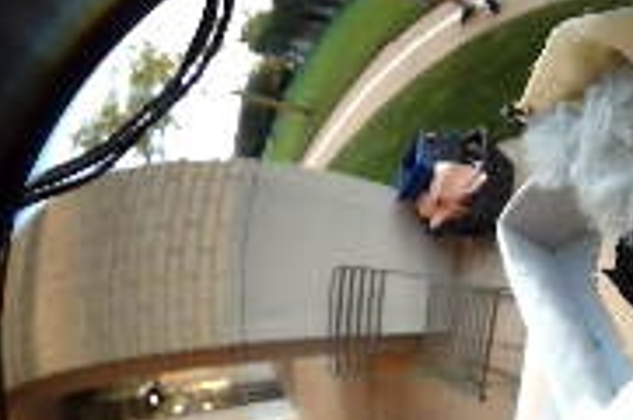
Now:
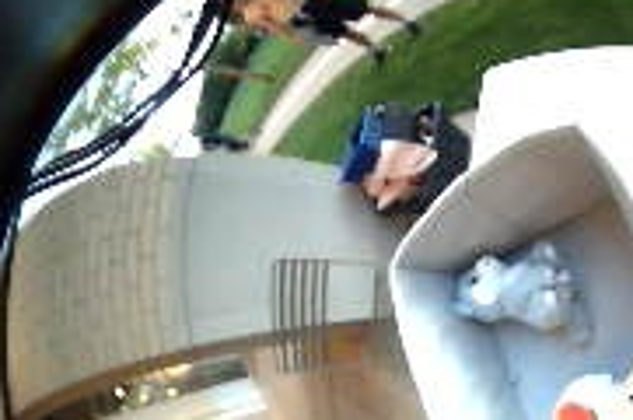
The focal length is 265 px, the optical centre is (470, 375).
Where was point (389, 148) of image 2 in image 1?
[443, 169]
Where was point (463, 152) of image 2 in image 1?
[508, 175]
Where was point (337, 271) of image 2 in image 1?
[393, 283]
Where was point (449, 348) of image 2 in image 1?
[549, 298]
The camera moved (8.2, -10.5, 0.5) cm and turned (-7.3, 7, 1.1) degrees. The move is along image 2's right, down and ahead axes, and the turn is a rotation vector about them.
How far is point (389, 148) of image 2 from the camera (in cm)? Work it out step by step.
Match in image 1: (443, 169)
Lens distortion: too large to triangulate
Depth ~ 84.7 cm
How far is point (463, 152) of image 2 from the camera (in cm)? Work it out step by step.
Match in image 1: (508, 175)
Lens distortion: too large to triangulate
Depth ~ 106.3 cm
